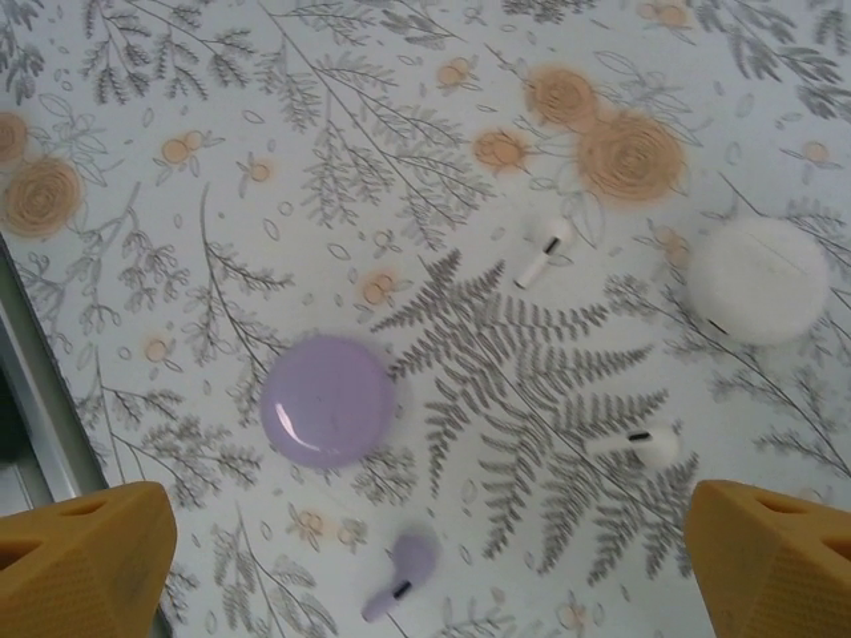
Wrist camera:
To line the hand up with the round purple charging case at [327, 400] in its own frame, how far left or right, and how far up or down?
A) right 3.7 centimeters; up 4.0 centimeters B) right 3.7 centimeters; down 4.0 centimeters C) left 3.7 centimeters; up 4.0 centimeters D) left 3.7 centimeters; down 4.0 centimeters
D
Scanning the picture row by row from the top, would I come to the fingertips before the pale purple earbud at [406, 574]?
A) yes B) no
A
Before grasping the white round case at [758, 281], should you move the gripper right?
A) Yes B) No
A
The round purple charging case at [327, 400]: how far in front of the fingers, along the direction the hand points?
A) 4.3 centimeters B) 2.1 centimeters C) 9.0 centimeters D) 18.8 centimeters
C
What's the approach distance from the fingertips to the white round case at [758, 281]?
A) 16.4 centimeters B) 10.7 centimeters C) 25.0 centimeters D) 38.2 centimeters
B
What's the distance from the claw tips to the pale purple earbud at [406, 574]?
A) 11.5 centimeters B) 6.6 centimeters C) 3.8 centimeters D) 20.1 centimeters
A
